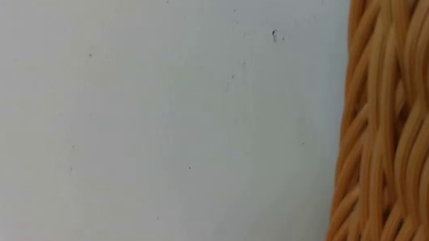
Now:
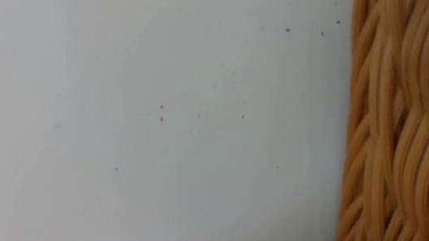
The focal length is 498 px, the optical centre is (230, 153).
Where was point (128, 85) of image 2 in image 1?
out of view
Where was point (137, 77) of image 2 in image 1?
out of view
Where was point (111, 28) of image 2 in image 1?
out of view
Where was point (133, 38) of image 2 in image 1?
out of view
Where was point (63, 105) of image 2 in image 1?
out of view
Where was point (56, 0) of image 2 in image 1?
out of view
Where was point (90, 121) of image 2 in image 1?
out of view
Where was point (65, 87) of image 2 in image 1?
out of view
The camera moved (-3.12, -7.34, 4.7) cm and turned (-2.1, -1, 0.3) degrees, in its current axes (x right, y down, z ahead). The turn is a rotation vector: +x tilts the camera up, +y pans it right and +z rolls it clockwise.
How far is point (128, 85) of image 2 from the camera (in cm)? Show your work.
In image 1: out of view, so can't triangulate
Depth ≈ 13.2 cm
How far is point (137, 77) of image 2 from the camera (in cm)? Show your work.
In image 1: out of view, so can't triangulate
Depth ≈ 13.2 cm
